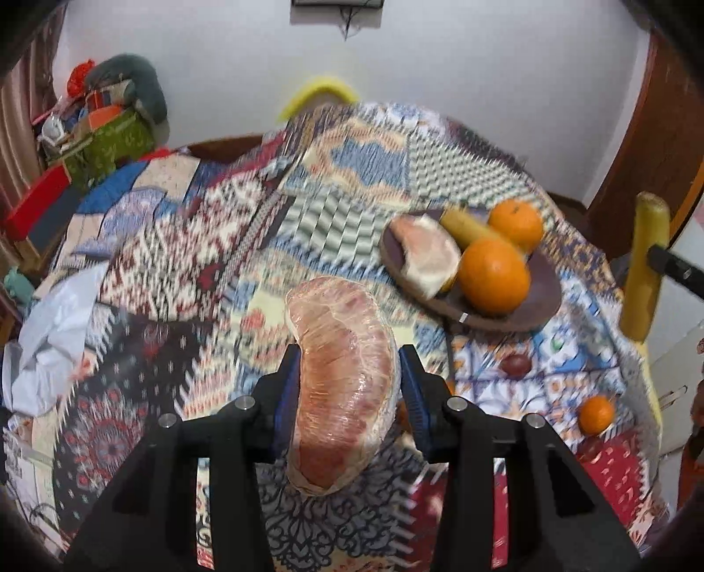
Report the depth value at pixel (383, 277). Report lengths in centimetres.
22.7
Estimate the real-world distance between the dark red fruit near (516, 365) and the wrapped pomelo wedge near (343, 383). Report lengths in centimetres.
15.0
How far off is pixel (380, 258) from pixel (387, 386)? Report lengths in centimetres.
15.3
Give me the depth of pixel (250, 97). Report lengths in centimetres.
104.4
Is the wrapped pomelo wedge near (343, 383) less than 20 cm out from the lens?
Yes.
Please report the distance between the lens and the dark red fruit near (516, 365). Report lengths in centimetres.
17.3
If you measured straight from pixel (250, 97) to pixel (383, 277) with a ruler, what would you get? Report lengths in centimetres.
135.0
